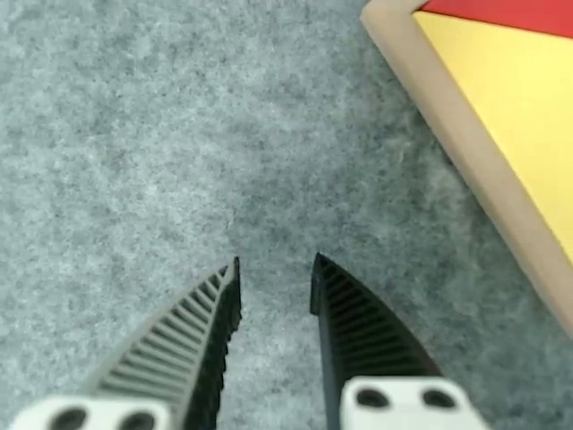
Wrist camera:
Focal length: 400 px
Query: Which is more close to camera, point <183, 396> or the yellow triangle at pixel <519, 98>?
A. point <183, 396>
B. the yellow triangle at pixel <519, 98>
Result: A.
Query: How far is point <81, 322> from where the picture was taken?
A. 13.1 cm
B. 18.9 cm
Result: A.
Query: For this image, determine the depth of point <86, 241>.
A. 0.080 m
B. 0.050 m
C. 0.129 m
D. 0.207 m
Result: C.
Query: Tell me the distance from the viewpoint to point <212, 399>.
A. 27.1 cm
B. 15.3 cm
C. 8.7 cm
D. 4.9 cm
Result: C.
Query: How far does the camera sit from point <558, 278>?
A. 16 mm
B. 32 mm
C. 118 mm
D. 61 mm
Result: C.
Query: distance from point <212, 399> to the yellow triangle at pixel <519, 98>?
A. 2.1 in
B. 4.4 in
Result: B.
